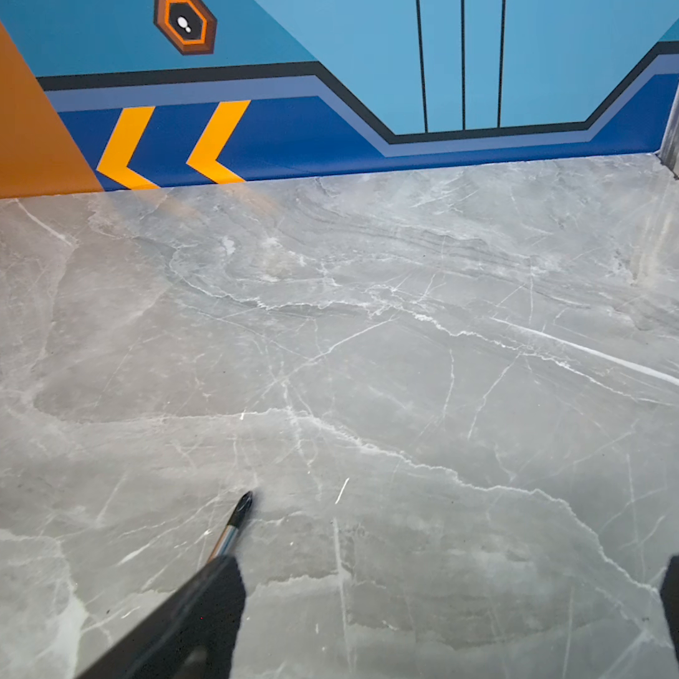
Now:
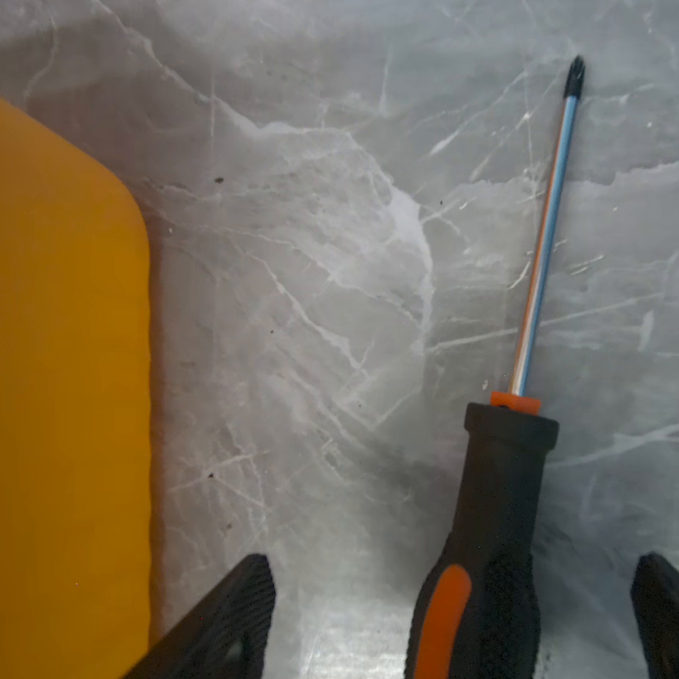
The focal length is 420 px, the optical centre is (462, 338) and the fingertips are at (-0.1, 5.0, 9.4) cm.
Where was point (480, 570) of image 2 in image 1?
out of view
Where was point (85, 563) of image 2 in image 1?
out of view
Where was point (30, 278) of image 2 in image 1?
out of view
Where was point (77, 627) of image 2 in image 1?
out of view
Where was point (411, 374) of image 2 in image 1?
out of view
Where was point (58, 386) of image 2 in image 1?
out of view
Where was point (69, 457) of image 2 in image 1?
out of view
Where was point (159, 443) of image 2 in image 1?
out of view
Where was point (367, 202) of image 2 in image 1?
[42, 610]
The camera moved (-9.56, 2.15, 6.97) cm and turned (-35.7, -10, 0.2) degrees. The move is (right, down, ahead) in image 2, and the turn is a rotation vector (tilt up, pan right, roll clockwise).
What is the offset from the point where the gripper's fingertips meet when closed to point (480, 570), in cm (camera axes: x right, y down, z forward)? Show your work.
In image 1: out of view, so can't triangulate
Depth: about 9.7 cm
Right of the camera: about 0.4 cm
Down from the camera: about 5.0 cm
From the fingertips = (right, down, depth) - fingertips = (0.4, 5.0, 9.7) - (-0.1, 5.0, 9.4) = (0.5, 0.0, 0.3) cm
Between the fingers? yes
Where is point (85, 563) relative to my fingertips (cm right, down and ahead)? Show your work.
In image 1: out of view, so can't triangulate
Depth: about 11.0 cm
Right of the camera: about -9.9 cm
Down from the camera: about 5.5 cm
From the fingertips = (right, down, depth) - fingertips = (-9.9, 5.5, 11.0) - (-0.1, 5.0, 9.4) = (-9.8, 0.5, 1.6) cm
Between the fingers? no
